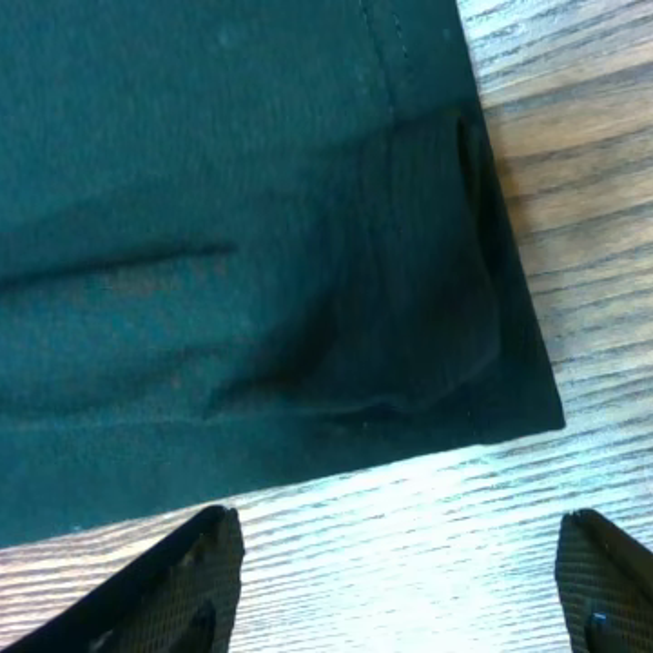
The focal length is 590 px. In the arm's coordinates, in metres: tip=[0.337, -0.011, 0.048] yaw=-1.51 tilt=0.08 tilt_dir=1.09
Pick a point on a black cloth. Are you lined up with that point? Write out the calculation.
Black cloth: at (178, 305)
Spot straight below the gripper: (413, 383)
Error right in the image ≈ -0.057 m
Error up in the image ≈ 0.018 m
Image right, in the arm's axes = (cos(yaw), sin(yaw)) = (cos(-1.51), sin(-1.51)) = (0.061, -0.998)
Image up, in the arm's axes = (-sin(yaw), cos(yaw)) = (0.998, 0.061)
Move = error right · image right + error up · image up = -0.057 · (0.061, -0.998) + 0.018 · (0.998, 0.061) = (0.014, 0.058) m
Target = tip + move = (0.337, -0.011) + (0.014, 0.058) = (0.351, 0.047) m
Distance to move = √(0.014² + 0.058²) = 0.060 m
Lined up (within 0.02 m)? 0.060 ≥ 0.02, so no
